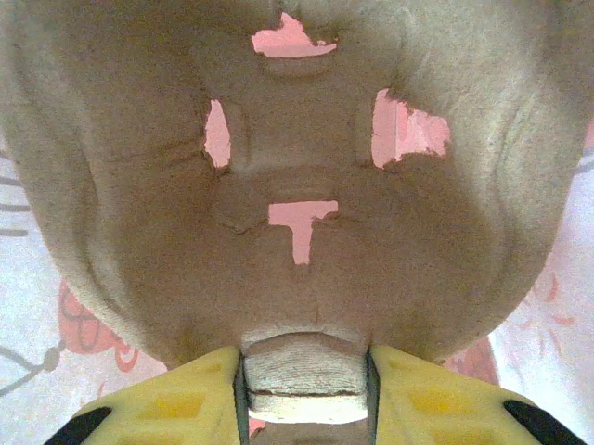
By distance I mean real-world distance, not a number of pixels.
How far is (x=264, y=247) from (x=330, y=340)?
32mm

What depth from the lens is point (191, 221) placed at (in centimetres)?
10.1

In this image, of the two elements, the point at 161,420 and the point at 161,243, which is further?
the point at 161,243

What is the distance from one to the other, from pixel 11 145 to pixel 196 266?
0.156ft

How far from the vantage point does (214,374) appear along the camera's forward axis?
0.075 meters

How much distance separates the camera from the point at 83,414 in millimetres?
61

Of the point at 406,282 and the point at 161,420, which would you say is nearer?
the point at 161,420

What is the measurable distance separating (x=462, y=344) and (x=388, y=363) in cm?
2.2

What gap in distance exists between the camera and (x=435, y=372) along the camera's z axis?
74 mm

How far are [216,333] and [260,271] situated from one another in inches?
0.75

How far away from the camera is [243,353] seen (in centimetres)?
8.5

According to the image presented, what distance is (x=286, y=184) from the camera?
0.111 m

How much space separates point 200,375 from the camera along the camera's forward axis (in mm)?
75

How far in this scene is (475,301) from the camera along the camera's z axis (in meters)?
0.086

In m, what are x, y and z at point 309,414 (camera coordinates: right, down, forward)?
(0.002, 0.045, 0.084)

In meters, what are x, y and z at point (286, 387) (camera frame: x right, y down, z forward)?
(-0.003, 0.038, 0.082)

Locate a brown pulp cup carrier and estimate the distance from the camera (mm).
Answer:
(297,158), 112 mm
